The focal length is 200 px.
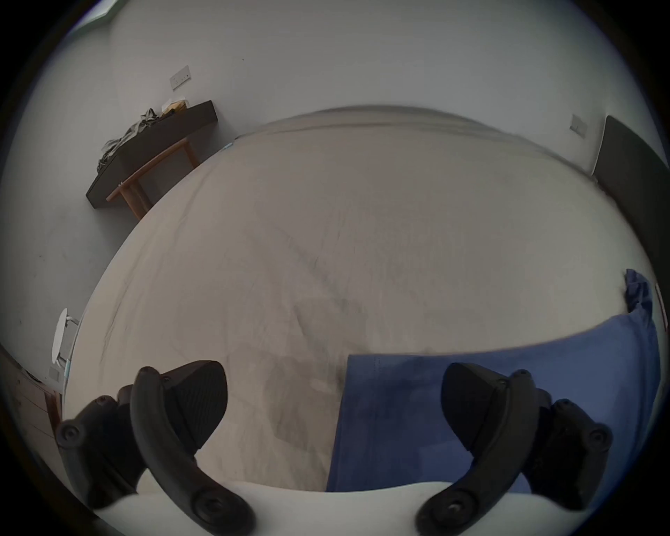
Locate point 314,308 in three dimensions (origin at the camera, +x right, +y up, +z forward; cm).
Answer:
(-1.5, -2.8, 14.1)

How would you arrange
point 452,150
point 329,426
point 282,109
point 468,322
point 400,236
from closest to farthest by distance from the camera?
point 329,426, point 468,322, point 400,236, point 452,150, point 282,109

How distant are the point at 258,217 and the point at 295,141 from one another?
33.0 cm

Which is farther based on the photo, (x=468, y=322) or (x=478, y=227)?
(x=478, y=227)

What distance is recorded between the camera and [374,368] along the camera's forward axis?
10.9cm

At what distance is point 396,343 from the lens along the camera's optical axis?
4.63 inches

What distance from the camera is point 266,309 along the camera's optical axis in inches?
5.71

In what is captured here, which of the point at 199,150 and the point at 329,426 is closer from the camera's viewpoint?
the point at 329,426

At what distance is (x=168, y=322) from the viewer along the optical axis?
14.6 cm

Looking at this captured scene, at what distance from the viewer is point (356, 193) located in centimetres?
23.0

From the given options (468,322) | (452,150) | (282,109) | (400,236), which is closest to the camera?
(468,322)

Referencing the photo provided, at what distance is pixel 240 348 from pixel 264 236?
118 mm

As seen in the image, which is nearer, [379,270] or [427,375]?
[427,375]

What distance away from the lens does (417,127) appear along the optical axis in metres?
0.433

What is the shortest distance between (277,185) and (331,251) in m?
0.170

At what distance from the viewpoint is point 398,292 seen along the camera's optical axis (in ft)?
0.460

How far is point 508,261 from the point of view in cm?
14.1

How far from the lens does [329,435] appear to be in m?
0.087

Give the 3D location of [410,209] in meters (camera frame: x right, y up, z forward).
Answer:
(0.082, 0.065, 0.200)

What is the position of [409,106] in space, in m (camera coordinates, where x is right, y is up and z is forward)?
(0.315, 0.689, 0.619)

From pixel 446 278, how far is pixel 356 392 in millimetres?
107

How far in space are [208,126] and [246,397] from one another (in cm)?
123.4

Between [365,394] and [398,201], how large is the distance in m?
0.196
